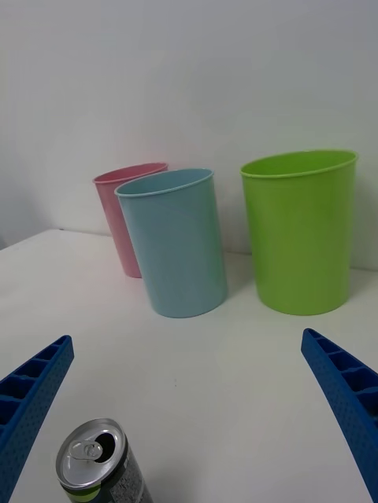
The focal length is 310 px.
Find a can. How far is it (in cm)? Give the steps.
Location: (98, 463)
Edge pixels: (61, 485), (133, 456)
Size in pixels = sqrt((133 - 61)^2 + (485 - 456)^2) = 78 px
True size ≈ 5.2 cm
Distance from the camera = focal length * true size / size in pixels = 310 * 5.2 / 78 = 20.7 cm
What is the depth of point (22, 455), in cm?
9.6
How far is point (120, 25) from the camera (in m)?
0.623
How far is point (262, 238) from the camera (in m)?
0.456
